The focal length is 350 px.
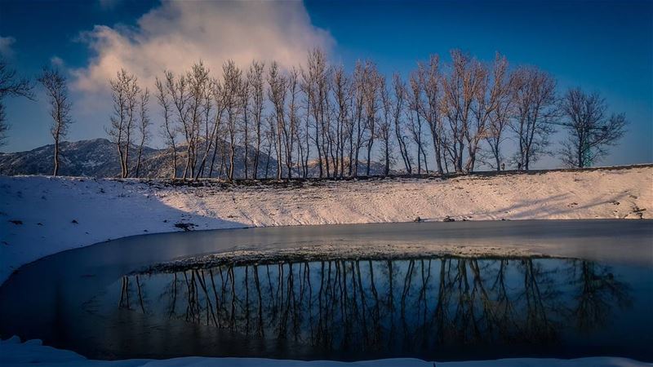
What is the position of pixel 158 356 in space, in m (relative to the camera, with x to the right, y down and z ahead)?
(-2.42, 2.51, 5.07)

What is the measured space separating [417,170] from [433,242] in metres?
35.5

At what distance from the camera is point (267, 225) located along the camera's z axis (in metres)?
26.8

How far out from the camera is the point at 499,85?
40.0 metres

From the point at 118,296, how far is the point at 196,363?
514 centimetres

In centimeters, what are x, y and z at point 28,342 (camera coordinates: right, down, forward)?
(-499, 266, 588)

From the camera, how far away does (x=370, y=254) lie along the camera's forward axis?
1260 cm

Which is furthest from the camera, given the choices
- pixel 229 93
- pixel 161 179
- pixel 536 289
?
pixel 229 93

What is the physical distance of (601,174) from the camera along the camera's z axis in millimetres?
29859

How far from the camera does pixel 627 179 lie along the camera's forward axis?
2775 cm

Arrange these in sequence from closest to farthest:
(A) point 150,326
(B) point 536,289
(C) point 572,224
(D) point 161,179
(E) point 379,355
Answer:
(E) point 379,355 → (A) point 150,326 → (B) point 536,289 → (C) point 572,224 → (D) point 161,179

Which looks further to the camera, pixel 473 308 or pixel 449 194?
pixel 449 194

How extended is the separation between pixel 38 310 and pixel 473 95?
4261 cm

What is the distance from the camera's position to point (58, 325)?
6676 millimetres

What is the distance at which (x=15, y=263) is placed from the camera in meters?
12.6

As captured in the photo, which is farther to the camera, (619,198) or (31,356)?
(619,198)

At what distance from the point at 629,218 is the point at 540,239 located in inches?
512

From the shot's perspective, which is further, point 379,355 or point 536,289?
point 536,289

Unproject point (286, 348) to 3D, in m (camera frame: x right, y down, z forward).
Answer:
(-0.59, 2.45, 5.21)

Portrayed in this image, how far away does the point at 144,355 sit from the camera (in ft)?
16.9

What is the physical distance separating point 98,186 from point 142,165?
5624cm

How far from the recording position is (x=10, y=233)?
1512 cm

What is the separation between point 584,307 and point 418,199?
77.6ft
